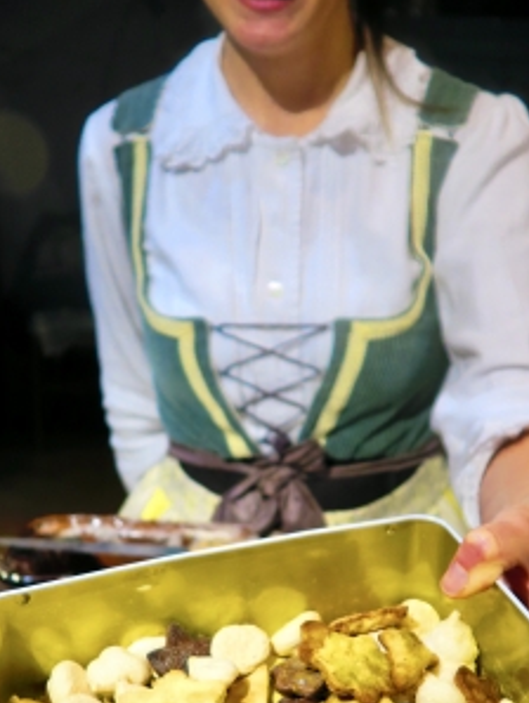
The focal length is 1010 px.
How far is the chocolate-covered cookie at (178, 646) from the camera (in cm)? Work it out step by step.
Opposite edges: (193, 632), (161, 675)
True span ≈ 2.9 cm
Apparent span = √((193 - 161)² + (675 - 632)²) = 54 px
Depth = focal length × true span / apparent span = 1010 × 2.9 / 54 = 54.2 cm
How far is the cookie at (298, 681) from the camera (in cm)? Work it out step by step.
Opposite edges: (271, 679), (323, 679)
True span ≈ 2.8 cm
Apparent span = 323 - 271 = 52 px
Depth = focal length × true span / apparent span = 1010 × 2.8 / 52 = 54.4 cm
